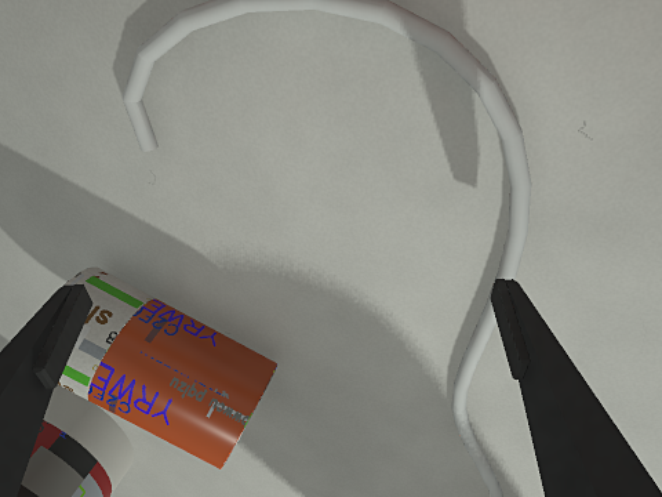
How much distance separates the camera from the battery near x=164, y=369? 5.6 inches
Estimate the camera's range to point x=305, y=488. 8.1 inches
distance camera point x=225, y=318 6.4 inches
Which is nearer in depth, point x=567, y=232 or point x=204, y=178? point x=567, y=232
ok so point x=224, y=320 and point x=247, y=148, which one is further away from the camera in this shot point x=224, y=320
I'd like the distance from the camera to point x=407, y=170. 4.5 inches
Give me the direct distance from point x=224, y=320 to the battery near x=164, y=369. 1.0 inches
